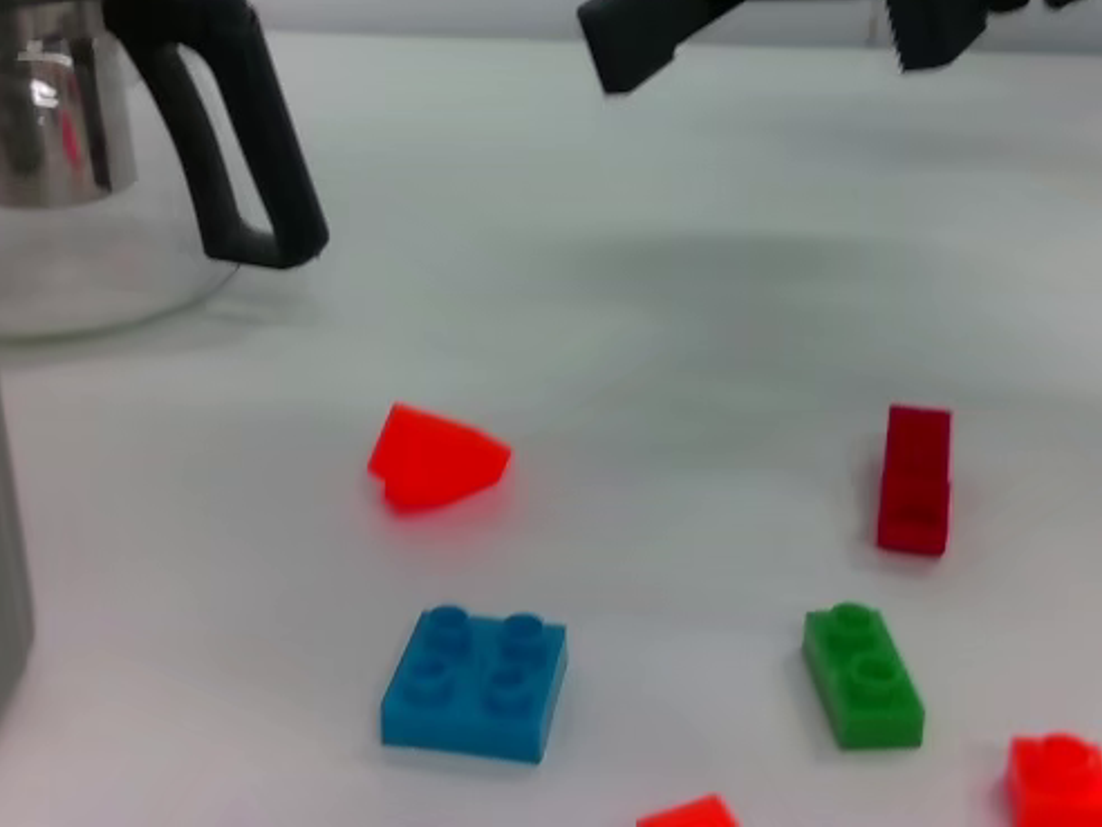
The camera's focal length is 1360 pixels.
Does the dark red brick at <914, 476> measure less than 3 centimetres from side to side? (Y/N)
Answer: Y.
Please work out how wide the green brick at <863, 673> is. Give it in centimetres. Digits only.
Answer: 1.9
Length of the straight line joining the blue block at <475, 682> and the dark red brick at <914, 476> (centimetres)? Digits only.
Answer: 12.6
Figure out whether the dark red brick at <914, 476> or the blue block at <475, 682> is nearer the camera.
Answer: blue block
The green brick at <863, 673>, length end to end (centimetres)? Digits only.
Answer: 3.1
